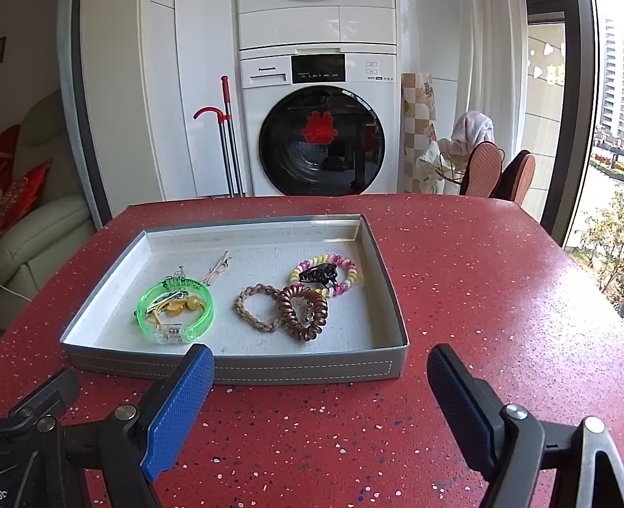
Distance of the grey tray at (237,368) from the lens?
1: 94 millimetres
2: 201 millimetres
3: 44 millimetres
4: 21 millimetres
Answer:
2
Distance of the red bench at (479,275) from the lens?
1: 315 millimetres
2: 560 millimetres
Answer:
1
Distance of the point at (196,446) from the lens?
1: 120 millimetres
2: 169 millimetres
Answer:
2
